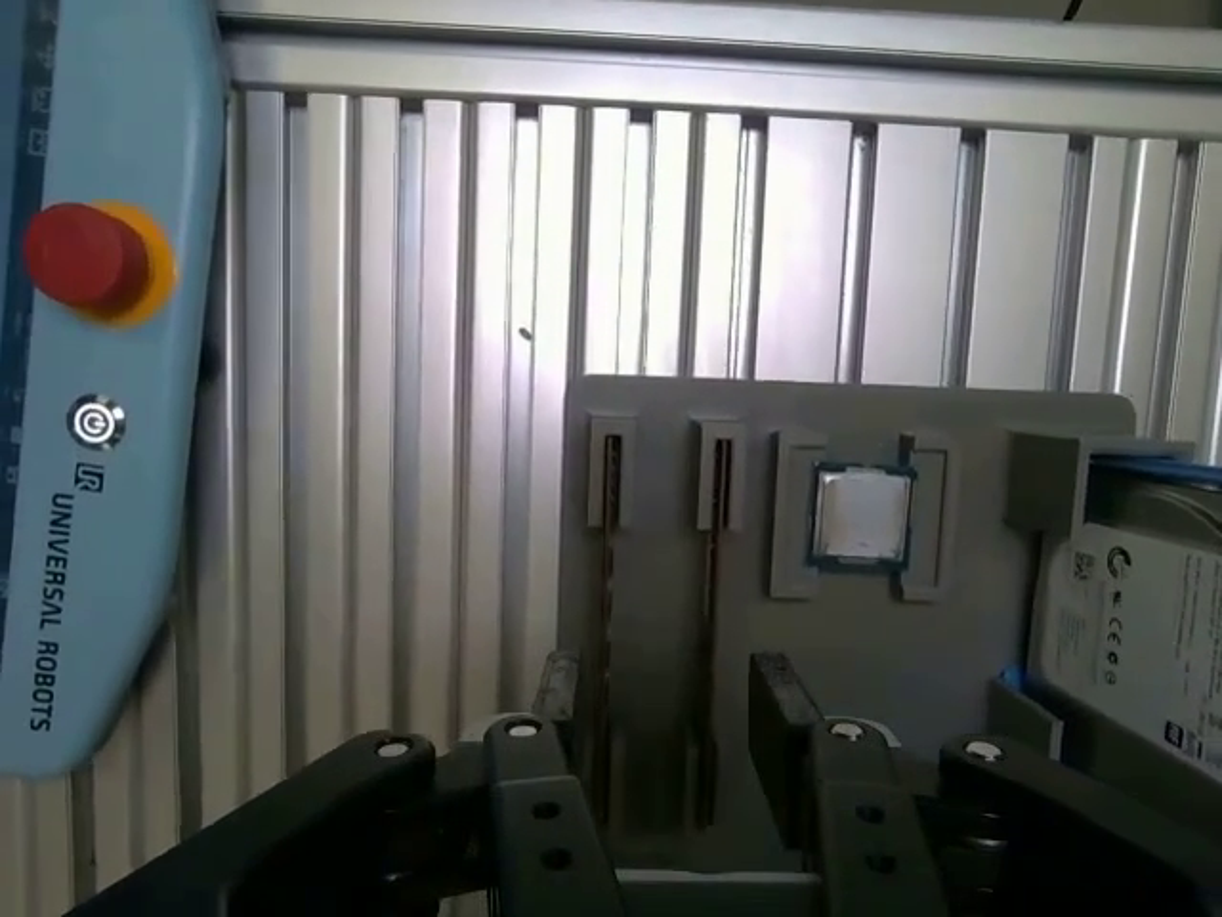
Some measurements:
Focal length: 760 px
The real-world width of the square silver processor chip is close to 33 mm.
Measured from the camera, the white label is 224 mm away.
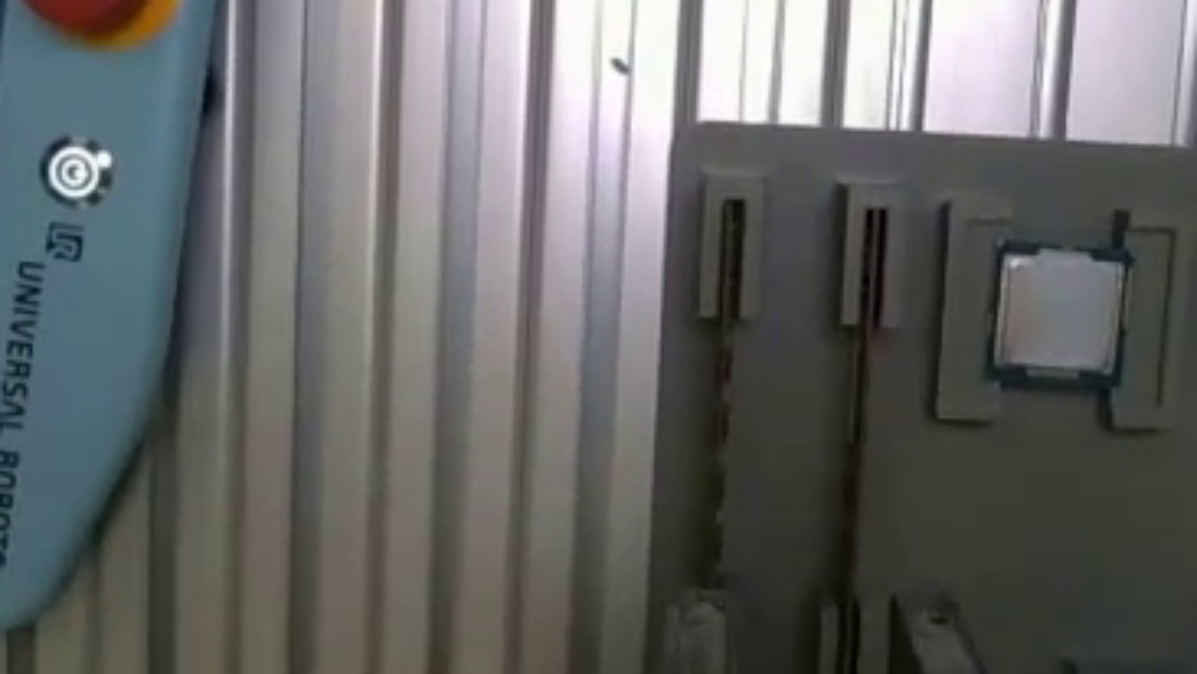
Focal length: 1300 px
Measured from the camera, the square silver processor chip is 338 mm away.
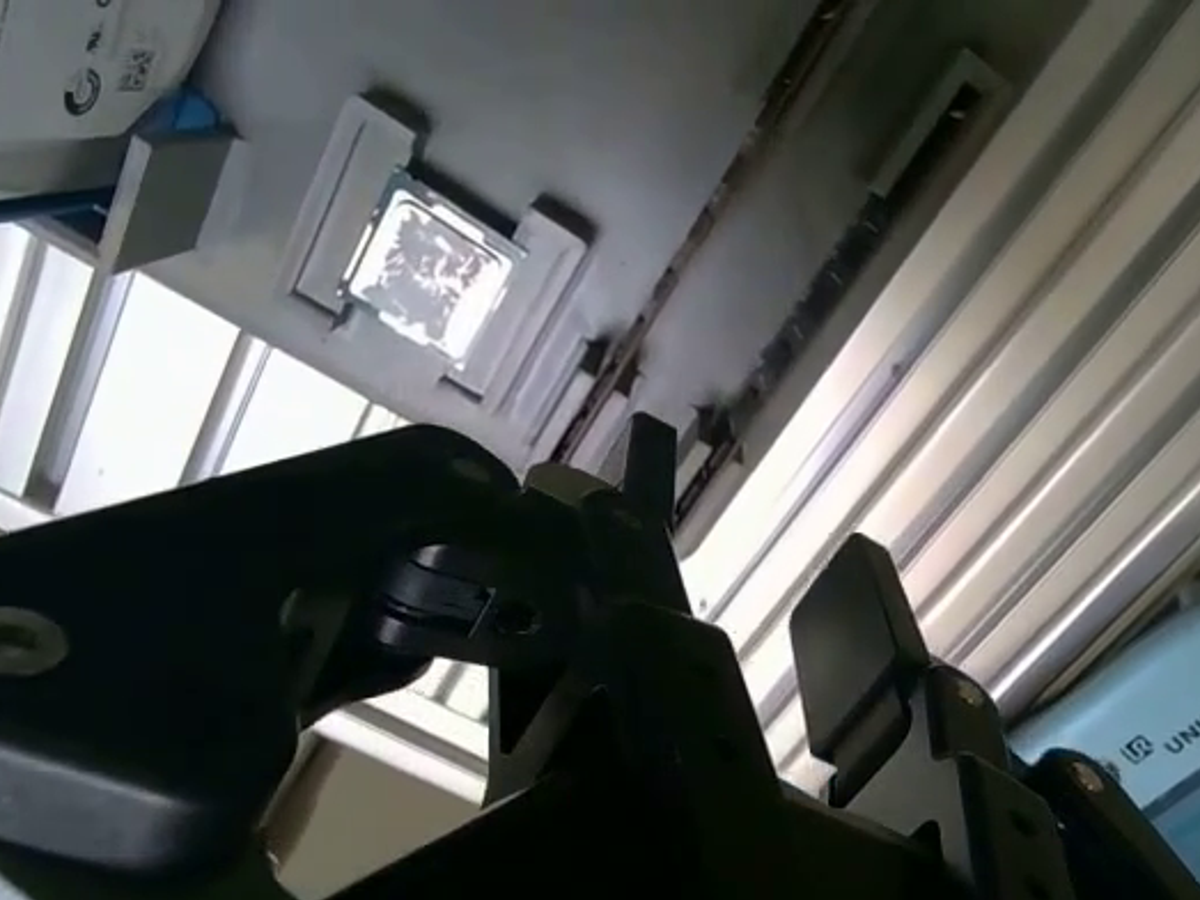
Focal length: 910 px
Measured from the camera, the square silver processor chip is 230 mm away.
